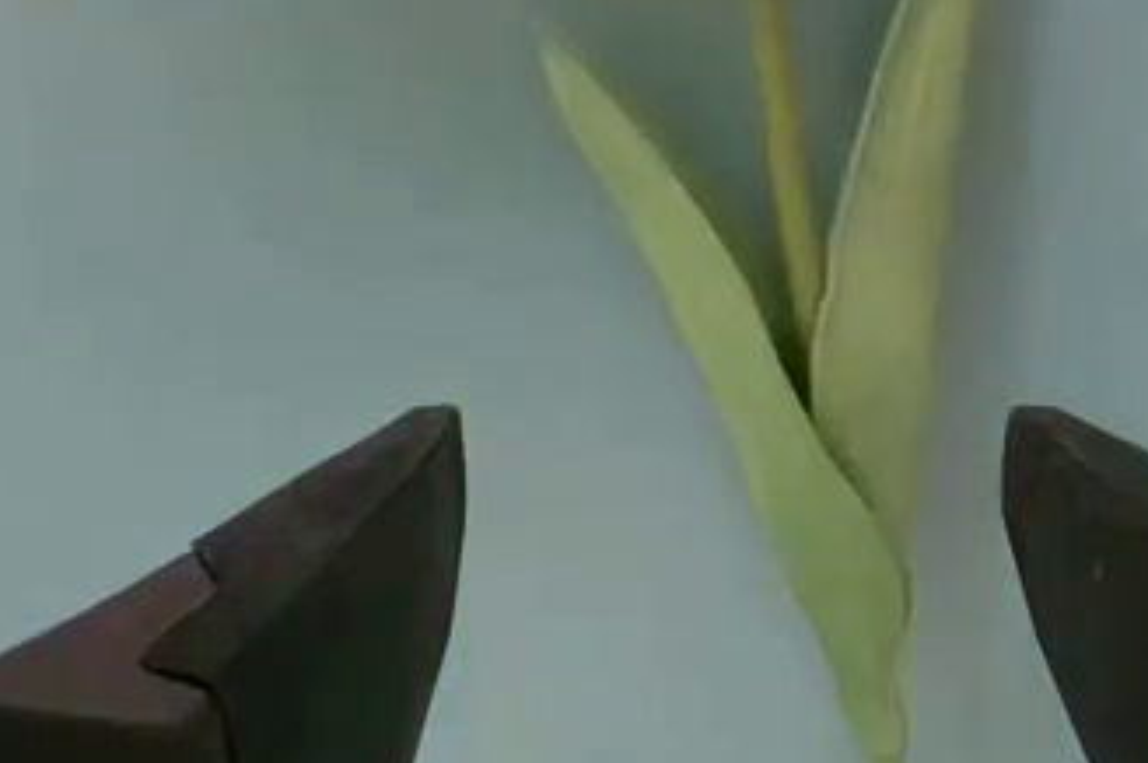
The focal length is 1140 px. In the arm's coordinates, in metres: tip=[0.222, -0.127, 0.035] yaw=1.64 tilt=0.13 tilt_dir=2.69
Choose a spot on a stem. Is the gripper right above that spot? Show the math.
Stem: at (782, 50)
Where the gripper would land: (698, 332)
Offset right in the picture ≈ 0.012 m
Offset up in the picture ≈ 0.037 m
Picture right, in the arm's axes = (cos(yaw), sin(yaw)) = (cos(1.64), sin(1.64)) = (-0.069, 0.998)
Picture up, in the arm's axes = (-sin(yaw), cos(yaw)) = (-0.998, -0.069)
Move = offset right · picture right + offset up · picture up = 0.012 · (-0.069, 0.998) + 0.037 · (-0.998, -0.069) = (-0.038, 0.009) m
Target = tip + move = (0.222, -0.127) + (-0.038, 0.009) = (0.184, -0.118) m
Length of the move = √((-0.038)² + 0.009²) = 0.039 m
Lined up (within 0.02 m)? 0.039 ≥ 0.02, so no
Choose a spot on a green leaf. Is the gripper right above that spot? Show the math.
Green leaf: at (866, 358)
Where the gripper would land: (698, 332)
Offset right in the picture ≈ 0.024 m
Offset up in the picture ≈ -0.005 m
Picture right, in the arm's axes = (cos(yaw), sin(yaw)) = (cos(1.64), sin(1.64)) = (-0.069, 0.998)
Picture up, in the arm's axes = (-sin(yaw), cos(yaw)) = (-0.998, -0.069)
Move = offset right · picture right + offset up · picture up = 0.024 · (-0.069, 0.998) + (-0.005) · (-0.998, -0.069) = (0.003, 0.024) m
Target = tip + move = (0.222, -0.127) + (0.003, 0.024) = (0.225, -0.103) m
Length of the move = √(0.003² + 0.024²) = 0.024 m
Lined up (within 0.02 m)? 0.024 ≥ 0.02, so no
